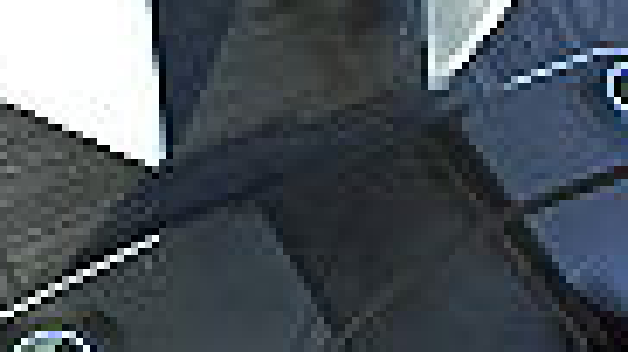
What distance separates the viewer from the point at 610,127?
1.831ft

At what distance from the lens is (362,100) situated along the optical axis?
83.2cm

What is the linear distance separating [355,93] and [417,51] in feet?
0.396

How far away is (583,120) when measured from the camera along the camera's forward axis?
0.557m

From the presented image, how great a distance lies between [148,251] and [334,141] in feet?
1.290

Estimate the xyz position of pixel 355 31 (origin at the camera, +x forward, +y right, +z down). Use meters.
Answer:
(0.868, 0.059, -0.200)

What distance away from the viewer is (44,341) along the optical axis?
0.397 m

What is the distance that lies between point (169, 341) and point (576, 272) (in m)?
0.318

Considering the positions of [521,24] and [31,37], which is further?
[521,24]

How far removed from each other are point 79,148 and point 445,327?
47.2cm

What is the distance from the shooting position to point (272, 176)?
767 mm

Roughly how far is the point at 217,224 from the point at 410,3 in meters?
0.566

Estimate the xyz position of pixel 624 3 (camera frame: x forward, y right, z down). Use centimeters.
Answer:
(100.5, 51.4, -28.5)

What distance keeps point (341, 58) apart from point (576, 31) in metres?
0.400

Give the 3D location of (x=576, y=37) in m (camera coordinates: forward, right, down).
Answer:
(0.960, 0.413, -0.217)

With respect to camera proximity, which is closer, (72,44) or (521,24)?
(72,44)

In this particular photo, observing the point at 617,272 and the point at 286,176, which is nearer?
the point at 617,272

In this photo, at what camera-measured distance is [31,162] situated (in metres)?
0.712

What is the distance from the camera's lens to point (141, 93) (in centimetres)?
54.1

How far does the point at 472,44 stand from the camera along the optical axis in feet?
2.280

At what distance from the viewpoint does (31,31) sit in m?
0.524
